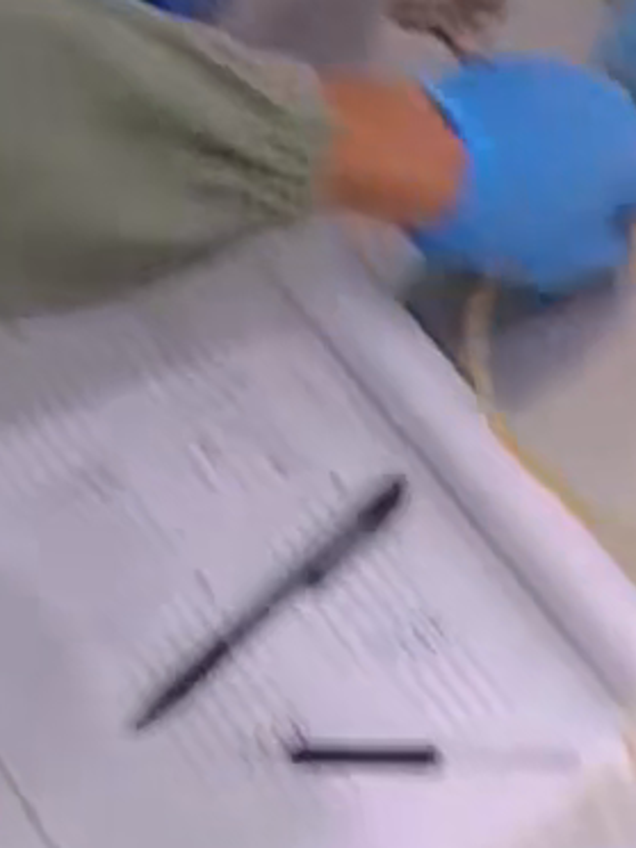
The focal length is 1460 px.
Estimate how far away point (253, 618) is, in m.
0.55
